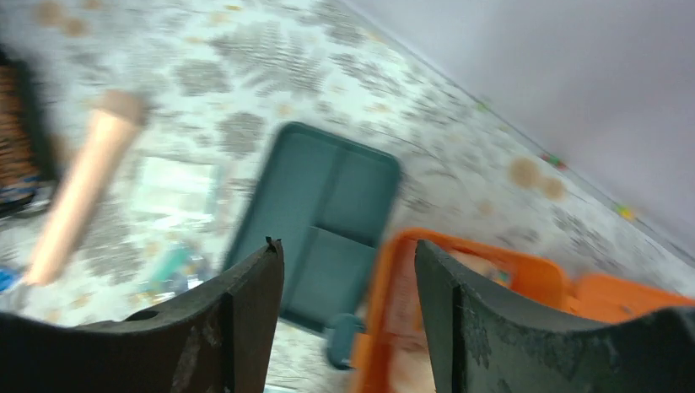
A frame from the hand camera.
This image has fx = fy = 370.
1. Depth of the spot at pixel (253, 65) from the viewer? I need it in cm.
46.6
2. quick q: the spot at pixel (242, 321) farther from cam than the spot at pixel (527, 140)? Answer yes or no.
no
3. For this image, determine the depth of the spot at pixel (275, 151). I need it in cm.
44.2
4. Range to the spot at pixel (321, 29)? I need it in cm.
47.6
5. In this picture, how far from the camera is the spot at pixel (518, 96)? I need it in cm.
40.6
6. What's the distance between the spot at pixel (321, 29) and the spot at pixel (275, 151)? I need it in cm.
17.5
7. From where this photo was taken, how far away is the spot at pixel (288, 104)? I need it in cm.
45.8
